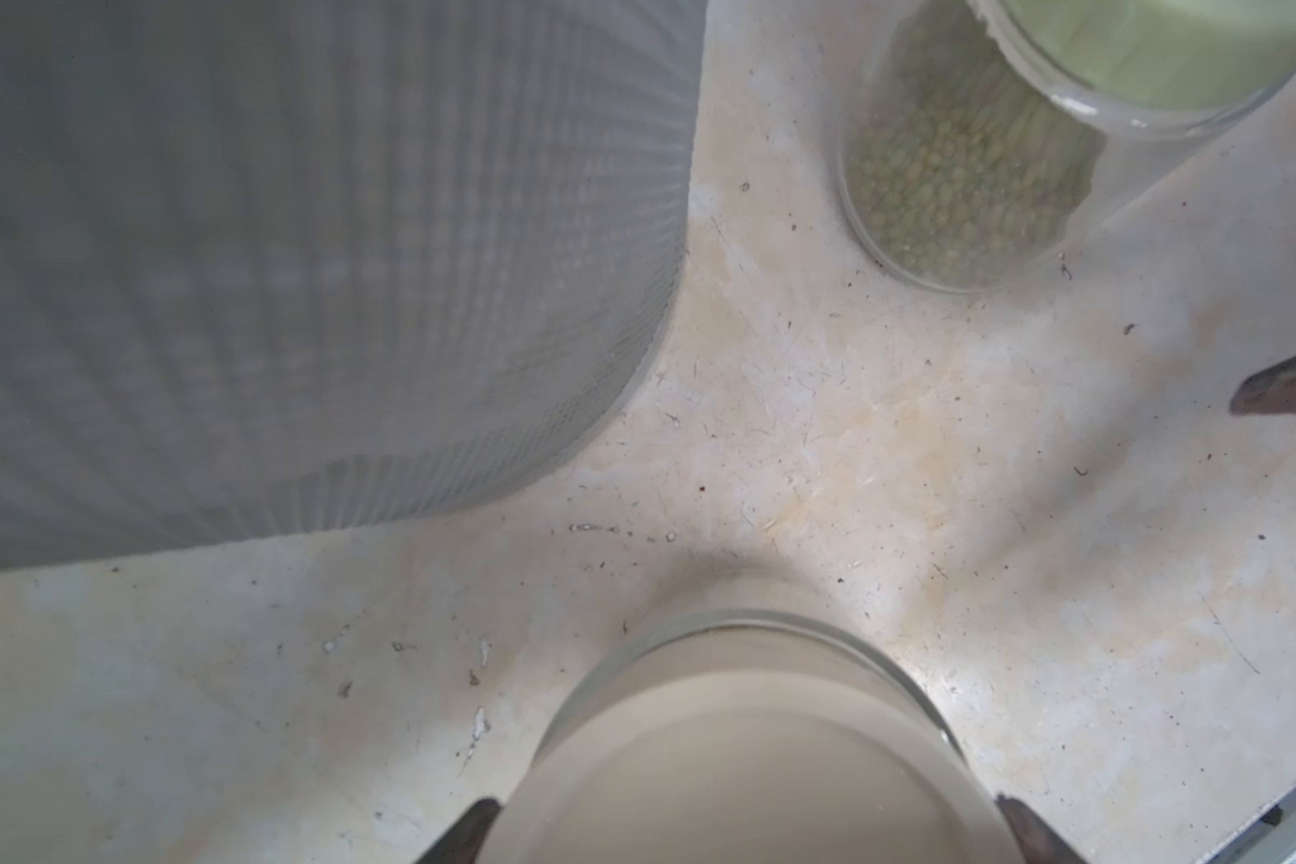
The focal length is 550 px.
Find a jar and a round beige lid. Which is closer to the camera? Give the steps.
Jar: at (1040, 92), depth ≈ 10.3 cm
Round beige lid: at (732, 801), depth ≈ 7.8 cm
Depths: 7.8 < 10.3
Closer: round beige lid
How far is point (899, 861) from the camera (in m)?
0.078
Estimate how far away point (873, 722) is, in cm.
7.6
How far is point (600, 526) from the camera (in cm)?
18.3
